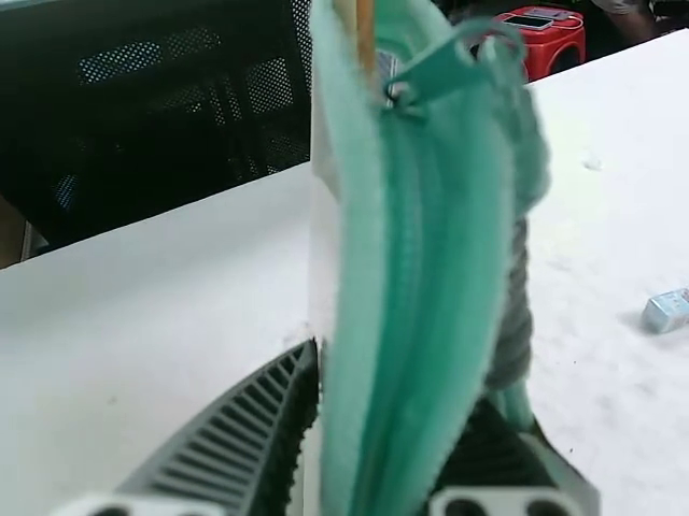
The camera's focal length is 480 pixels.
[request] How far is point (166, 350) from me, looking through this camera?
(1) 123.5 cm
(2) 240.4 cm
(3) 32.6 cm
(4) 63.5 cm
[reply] 3
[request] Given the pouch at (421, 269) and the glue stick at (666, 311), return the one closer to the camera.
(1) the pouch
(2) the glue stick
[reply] 1
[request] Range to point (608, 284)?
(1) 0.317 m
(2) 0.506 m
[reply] 1
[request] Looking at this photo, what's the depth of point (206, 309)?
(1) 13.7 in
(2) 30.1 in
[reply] 1
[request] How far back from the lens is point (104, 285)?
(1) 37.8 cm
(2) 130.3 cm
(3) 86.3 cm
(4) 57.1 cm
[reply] 1
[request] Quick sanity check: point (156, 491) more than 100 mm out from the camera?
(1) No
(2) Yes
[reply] 1
